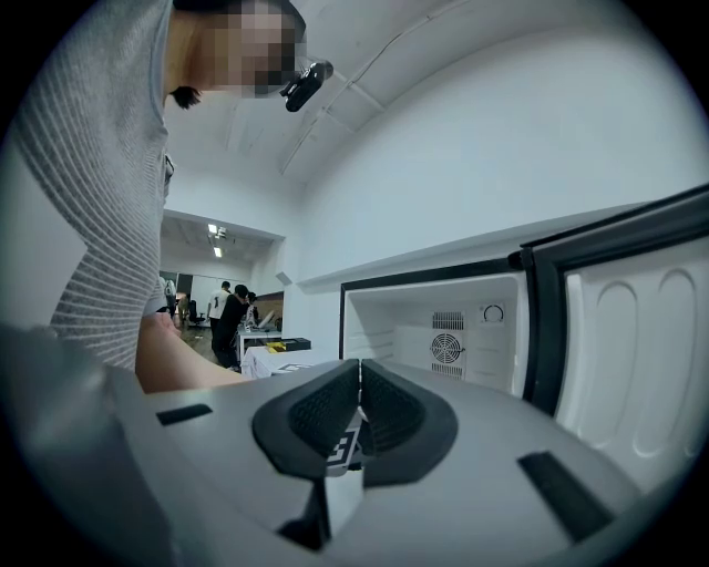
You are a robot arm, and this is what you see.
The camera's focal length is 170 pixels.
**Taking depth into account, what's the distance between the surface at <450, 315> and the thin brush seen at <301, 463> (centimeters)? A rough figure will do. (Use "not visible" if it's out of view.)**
not visible

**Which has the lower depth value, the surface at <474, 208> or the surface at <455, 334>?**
Looks like the surface at <455, 334>.

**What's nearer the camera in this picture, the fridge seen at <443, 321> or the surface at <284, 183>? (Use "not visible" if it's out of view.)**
The fridge seen at <443, 321> is in front.

